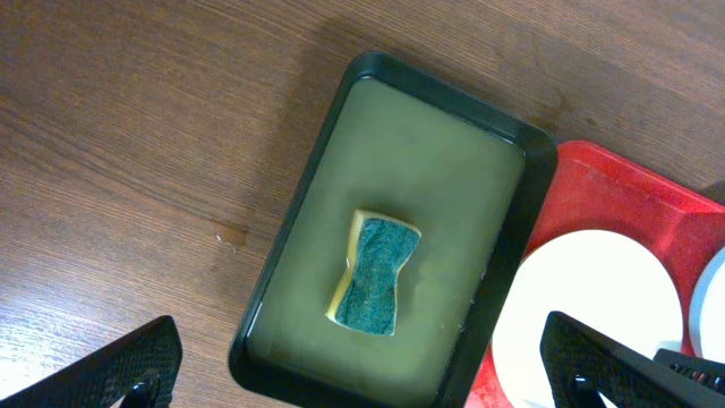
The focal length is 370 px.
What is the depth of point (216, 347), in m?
0.302
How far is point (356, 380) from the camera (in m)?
0.316
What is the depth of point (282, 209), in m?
0.310
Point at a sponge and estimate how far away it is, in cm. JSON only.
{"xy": [376, 275], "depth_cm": 29.0}
